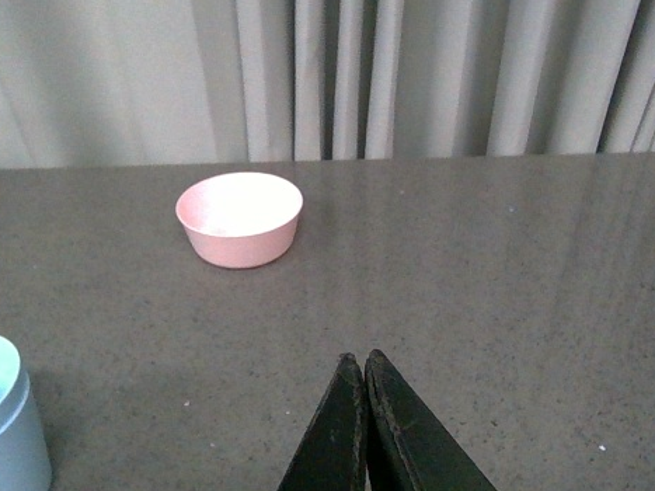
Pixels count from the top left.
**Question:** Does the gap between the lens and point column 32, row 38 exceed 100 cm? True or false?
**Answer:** False

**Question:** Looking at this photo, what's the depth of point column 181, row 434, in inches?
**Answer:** Estimated at 14.2 in.

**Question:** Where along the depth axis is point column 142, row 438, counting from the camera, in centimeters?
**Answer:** Estimated at 35.9 cm.

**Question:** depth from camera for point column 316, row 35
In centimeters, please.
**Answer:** Roughly 60.1 cm from the viewpoint.

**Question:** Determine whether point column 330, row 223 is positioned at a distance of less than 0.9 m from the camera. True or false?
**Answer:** True

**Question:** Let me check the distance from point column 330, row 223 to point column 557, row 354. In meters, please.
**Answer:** My estimate is 0.253 m.

